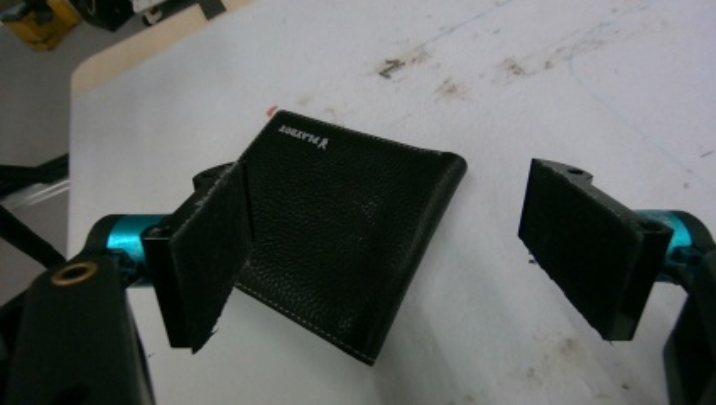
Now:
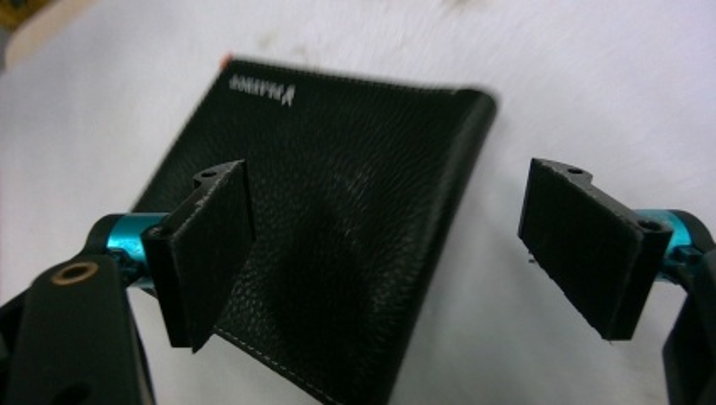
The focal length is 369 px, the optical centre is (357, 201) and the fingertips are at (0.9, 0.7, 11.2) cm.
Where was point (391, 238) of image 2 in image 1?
[390, 244]
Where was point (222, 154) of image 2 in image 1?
[272, 179]
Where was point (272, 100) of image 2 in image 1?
[311, 144]
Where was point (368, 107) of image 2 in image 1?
[380, 157]
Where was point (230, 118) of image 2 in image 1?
[278, 155]
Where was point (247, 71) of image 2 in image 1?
[293, 121]
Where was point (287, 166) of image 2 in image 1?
[320, 192]
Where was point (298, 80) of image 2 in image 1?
[331, 132]
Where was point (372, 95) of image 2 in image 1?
[383, 149]
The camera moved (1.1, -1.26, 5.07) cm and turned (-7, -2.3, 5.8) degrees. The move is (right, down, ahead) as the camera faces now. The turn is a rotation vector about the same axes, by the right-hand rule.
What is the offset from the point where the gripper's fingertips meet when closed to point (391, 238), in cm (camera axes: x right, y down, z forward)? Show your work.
In image 1: (390, 244)
Lens distortion: small
Without the rotation = (390, 244) rotated by (7, 2.3, -5.8) degrees = (407, 195)
Shift in y = 195 − 238 = -43 px
Pixels from centre = 195 − 201 = -6 px
Depth = (focal length × move down − pixels from centre × move ahead) ÷ shift = (369 × (-1.26) − (-6) × 5.07) ÷ (-43) = (-464.94 − (-30.42)) ÷ (-43) = -434.52 ÷ (-43) = 10.1 cm
Right of the camera = (x − centre x) × depth ÷ focal length = (391 − 357) × 10.1 ÷ 369 = 0.9 cm
Down from the camera = (y − centre y) × depth ÷ focal length = (238 − 201) × 10.1 ÷ 369 = 1.0 cm
From the fingertips = (right, down, depth) − fingertips = (0.9, 1.0, 10.1) − (0.9, 0.7, 11.2) = (0.0, 0.3, -1.1) cm
Would closing now pinch that exact spot? yes
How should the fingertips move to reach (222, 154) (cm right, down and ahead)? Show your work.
In image 1: (272, 179)
Lens distortion: small
Without the rotation = (272, 179) rotated by (7, 2.3, -5.8) degrees = (282, 142)
Shift in x = 282 − 222 = 60 px
Pixels from centre = 282 − 357 = -75 px
Depth = (focal length × move right − pixels from centre × move ahead) ÷ shift = (369 × 1.1 − (-75) × 5.07) ÷ 60 = (405.9 − (-380.25)) ÷ 60 = 786.15 ÷ 60 = 13.1 cm
Right of the camera = (x − centre x) × depth ÷ focal length = (222 − 357) × 13.1 ÷ 369 = -4.8 cm
Down from the camera = (y − centre y) × depth ÷ focal length = (154 − 201) × 13.1 ÷ 369 = -1.7 cm
From the fingertips = (right, down, depth) − fingertips = (-4.8, -1.7, 13.1) − (0.9, 0.7, 11.2) = (-5.7, -2.4, 1.9) cm
Would closing now pinch that exact spot? no
